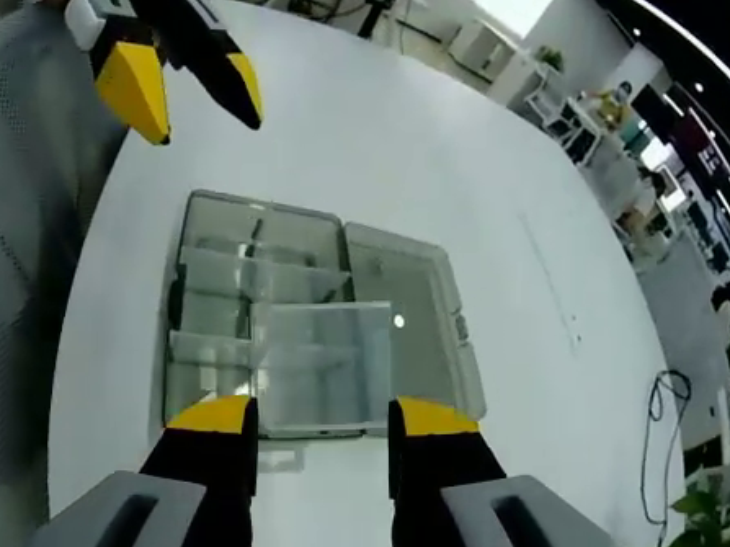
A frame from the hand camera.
In this image, the depth of the spot at [431, 61] is roughly three thousand three hundred forty-eight millimetres.
The distance from the camera to the spot at [503, 85] is three thousand two hundred twenty-three millimetres.
The actual distance between the spot at [214, 141] and the spot at [462, 157] is close to four hundred five millimetres.
Of the spot at [214, 141] and the spot at [462, 157], the shallower in depth is the spot at [214, 141].
